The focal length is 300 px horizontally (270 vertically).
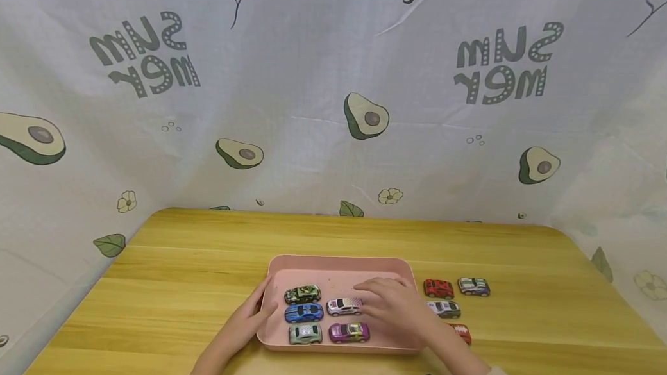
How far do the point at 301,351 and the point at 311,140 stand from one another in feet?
1.36

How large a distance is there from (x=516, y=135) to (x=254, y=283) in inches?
23.04

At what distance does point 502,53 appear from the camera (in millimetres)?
496

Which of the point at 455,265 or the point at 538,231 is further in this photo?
the point at 538,231

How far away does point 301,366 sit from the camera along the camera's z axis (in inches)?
17.42

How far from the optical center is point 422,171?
2.128ft

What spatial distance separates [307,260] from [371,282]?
157mm

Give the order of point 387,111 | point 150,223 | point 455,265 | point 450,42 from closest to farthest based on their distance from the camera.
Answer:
point 450,42 → point 387,111 → point 455,265 → point 150,223

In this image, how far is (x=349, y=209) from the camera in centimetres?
72.7

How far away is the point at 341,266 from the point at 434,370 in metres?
0.23

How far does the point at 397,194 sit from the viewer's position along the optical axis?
0.69 m

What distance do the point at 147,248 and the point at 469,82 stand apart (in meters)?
0.72

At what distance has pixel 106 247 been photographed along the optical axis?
0.57 m

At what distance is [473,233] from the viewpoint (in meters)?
0.69

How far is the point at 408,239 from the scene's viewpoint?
664 mm

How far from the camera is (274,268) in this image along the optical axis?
0.58m

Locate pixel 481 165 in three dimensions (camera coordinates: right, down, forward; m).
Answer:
(0.304, -0.050, 0.630)

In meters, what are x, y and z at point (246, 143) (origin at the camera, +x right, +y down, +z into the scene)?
(-0.179, -0.101, 0.606)

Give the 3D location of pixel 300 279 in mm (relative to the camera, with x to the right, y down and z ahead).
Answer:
(-65, 198, 576)

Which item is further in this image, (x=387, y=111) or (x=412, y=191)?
(x=412, y=191)

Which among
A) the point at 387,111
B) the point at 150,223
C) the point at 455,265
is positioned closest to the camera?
the point at 387,111

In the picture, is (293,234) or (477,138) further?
(293,234)

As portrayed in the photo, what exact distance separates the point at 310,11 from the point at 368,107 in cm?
19.0
